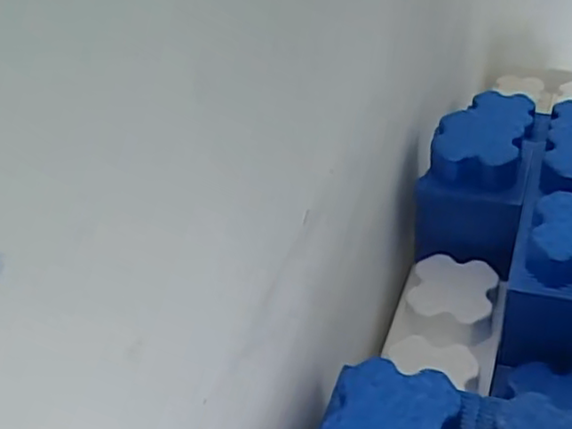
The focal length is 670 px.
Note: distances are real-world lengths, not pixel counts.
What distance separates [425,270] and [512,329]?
0.18 meters

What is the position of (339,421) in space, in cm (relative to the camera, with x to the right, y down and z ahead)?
(4.9, 18.8, 61.0)

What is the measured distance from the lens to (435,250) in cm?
96.1

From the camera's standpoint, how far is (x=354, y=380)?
2.117ft

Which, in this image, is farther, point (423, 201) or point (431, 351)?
point (423, 201)

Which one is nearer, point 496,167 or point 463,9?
point 496,167

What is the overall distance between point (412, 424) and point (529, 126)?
0.75m

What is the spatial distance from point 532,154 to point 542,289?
0.26m

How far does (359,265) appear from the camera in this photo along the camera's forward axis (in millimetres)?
771

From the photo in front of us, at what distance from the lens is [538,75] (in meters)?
1.57

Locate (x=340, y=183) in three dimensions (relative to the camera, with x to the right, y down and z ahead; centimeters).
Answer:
(5.8, -3.3, 70.2)

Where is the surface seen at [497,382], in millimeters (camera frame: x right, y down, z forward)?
(272, 216, 834)

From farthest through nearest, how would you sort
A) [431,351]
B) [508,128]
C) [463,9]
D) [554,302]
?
[463,9], [508,128], [431,351], [554,302]

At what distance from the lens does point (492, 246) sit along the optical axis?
922mm

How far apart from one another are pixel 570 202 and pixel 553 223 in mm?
52

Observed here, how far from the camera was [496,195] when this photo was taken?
882mm

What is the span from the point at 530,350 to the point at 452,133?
1.010ft

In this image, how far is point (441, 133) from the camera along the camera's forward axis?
912mm

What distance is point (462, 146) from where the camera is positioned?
88.3 centimetres

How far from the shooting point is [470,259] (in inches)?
37.18

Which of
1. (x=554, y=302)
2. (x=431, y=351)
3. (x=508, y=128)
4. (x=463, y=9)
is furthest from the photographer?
(x=463, y=9)

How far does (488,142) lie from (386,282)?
24.7cm

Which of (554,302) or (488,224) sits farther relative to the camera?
(488,224)
